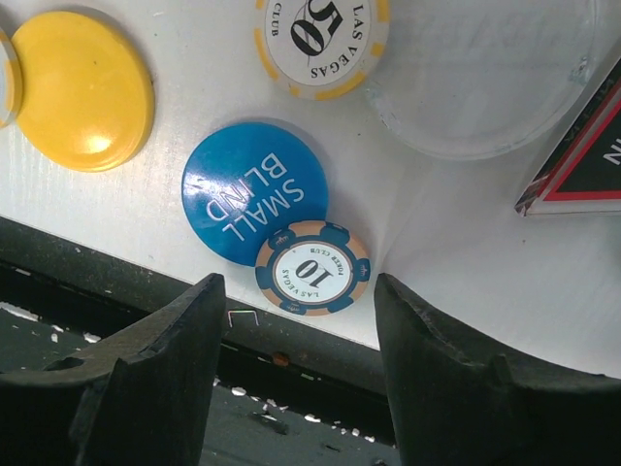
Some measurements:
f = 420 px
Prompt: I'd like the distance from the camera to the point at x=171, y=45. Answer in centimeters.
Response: Approx. 12.9 centimeters

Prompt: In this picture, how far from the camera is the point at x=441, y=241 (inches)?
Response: Approx. 5.6 inches

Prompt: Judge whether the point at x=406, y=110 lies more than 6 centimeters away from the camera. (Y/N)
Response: Y

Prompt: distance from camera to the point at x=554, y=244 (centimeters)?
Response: Approx. 13.9 centimeters

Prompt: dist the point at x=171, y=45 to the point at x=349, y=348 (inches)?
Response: Approx. 5.4 inches

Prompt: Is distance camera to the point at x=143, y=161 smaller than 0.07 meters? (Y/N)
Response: N

